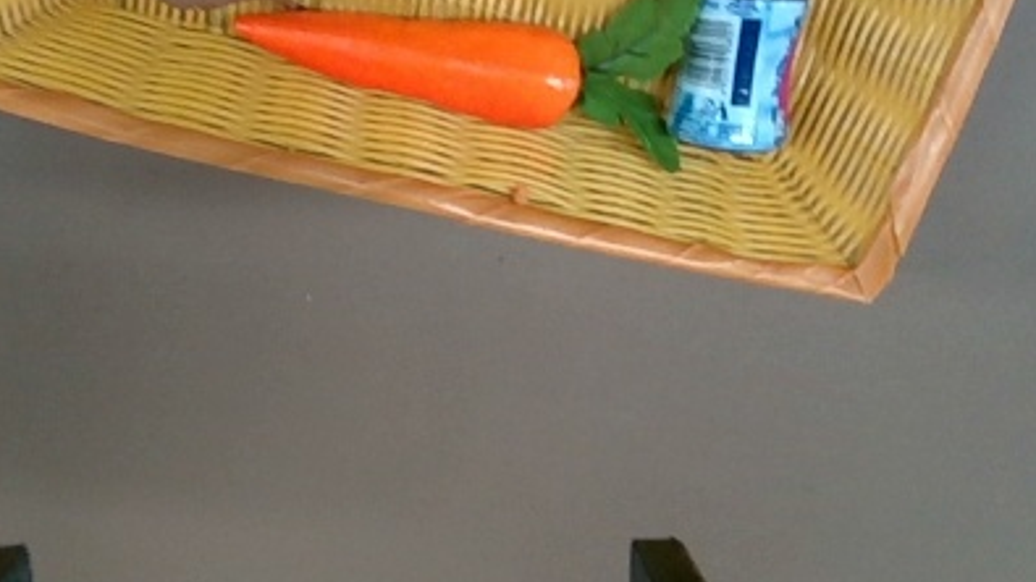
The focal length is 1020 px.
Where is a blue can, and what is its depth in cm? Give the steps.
Pixel: (730, 103)
Edges: (691, 44), (793, 56)
Span in pixels = √((793 − 691)² + (56 − 44)²) = 103 px
Physical span ≈ 3.9 cm
Distance = focal length × physical span ÷ span in pixels = 1020 × 3.9 ÷ 103 = 38.6 cm
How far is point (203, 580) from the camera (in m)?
0.532
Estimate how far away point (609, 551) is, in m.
0.523
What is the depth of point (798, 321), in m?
0.480
